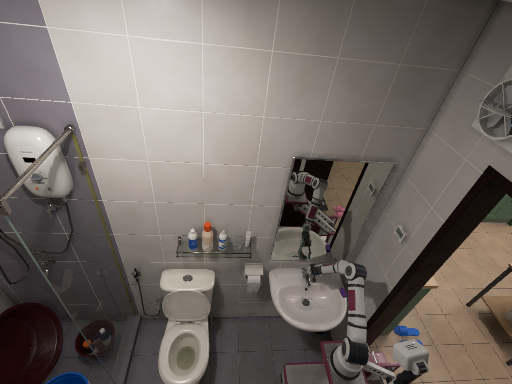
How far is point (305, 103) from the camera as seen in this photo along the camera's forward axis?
4.400 ft

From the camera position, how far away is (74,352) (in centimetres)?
229.3

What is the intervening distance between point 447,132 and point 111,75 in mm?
1598

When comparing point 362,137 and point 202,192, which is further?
point 202,192

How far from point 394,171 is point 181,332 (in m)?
1.90

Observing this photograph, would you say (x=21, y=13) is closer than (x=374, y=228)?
Yes

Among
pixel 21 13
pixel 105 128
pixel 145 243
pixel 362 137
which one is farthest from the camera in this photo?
pixel 145 243

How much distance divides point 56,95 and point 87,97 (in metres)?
0.13

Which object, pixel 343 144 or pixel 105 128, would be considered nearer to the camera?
pixel 105 128

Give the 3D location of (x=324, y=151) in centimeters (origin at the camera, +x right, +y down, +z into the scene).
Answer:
(38.0, -22.5, 152.7)

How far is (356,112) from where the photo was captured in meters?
1.39

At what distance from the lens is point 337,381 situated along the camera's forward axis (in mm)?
1475

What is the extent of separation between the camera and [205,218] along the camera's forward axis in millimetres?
1792

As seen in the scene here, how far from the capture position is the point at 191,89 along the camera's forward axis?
125.9 centimetres

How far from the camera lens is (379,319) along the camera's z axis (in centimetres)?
190.2

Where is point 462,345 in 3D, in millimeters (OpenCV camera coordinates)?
(2031, 1509, 2705)

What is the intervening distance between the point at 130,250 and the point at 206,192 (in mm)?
771

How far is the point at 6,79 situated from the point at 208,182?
3.263 ft

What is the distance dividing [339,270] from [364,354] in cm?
44.2

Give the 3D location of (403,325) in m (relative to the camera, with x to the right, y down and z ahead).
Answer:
(1.500, 1.357, 2.797)

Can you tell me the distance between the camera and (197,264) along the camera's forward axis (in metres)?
2.10

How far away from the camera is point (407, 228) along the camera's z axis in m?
1.62

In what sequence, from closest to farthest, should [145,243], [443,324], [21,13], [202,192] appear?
[21,13]
[202,192]
[145,243]
[443,324]
